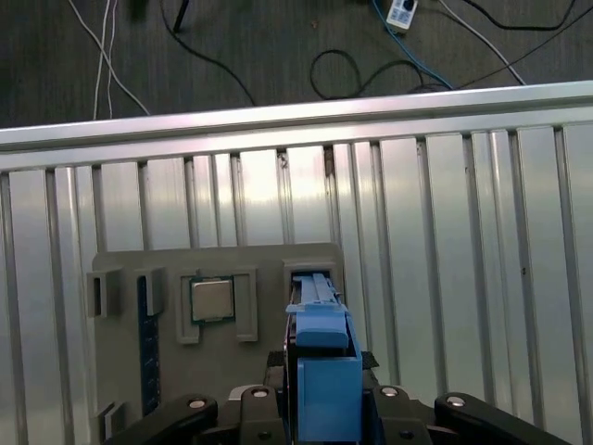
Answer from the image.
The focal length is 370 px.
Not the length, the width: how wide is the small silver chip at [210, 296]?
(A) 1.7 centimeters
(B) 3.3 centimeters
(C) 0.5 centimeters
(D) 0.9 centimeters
(B) 3.3 centimeters
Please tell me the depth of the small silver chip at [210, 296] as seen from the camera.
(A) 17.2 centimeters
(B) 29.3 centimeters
(B) 29.3 centimeters
